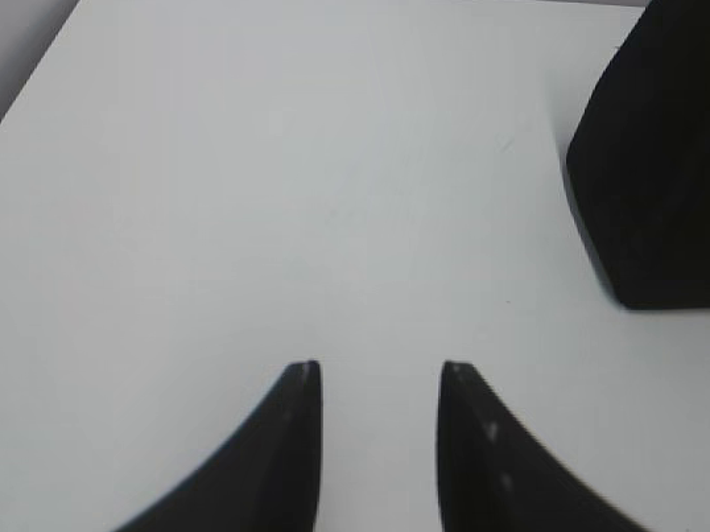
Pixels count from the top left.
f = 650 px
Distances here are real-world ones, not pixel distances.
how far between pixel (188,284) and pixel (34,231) 10.8 cm
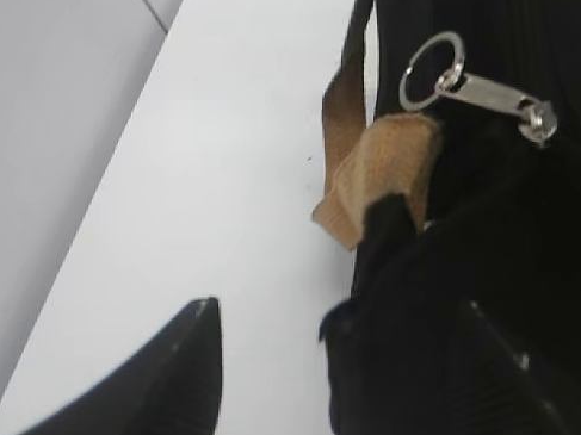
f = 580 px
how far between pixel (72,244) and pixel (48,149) 6.3 cm
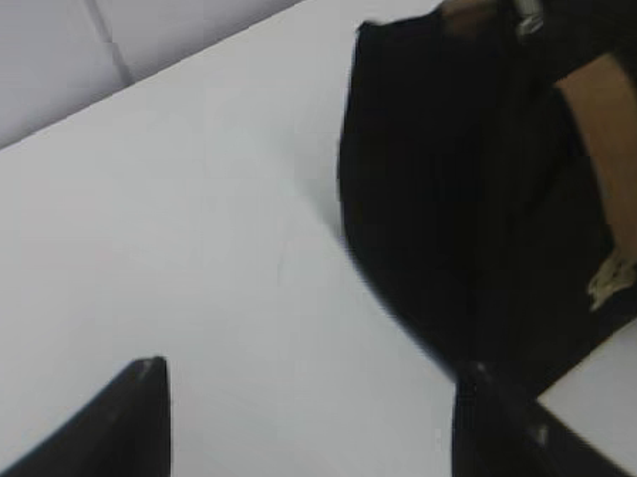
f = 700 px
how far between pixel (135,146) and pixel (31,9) 11.2 cm
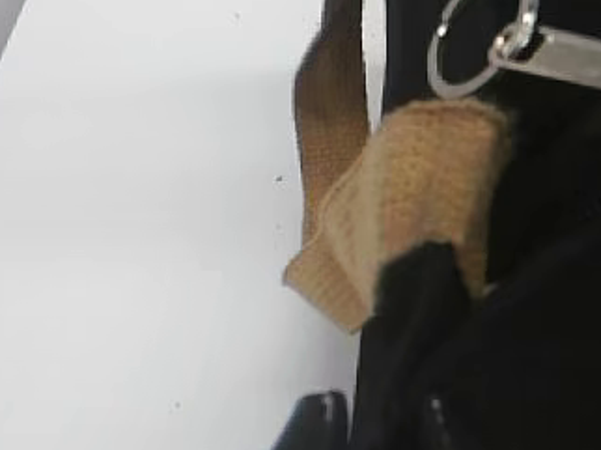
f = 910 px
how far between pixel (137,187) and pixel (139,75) 4.9 cm
